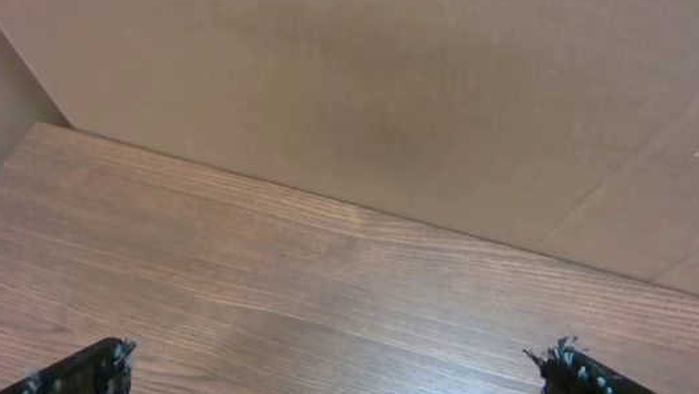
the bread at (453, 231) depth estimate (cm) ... not visible
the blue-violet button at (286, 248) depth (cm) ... not in frame
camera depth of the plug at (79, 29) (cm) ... not found
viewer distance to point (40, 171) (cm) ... 59.2
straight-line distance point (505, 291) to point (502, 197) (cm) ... 12.7
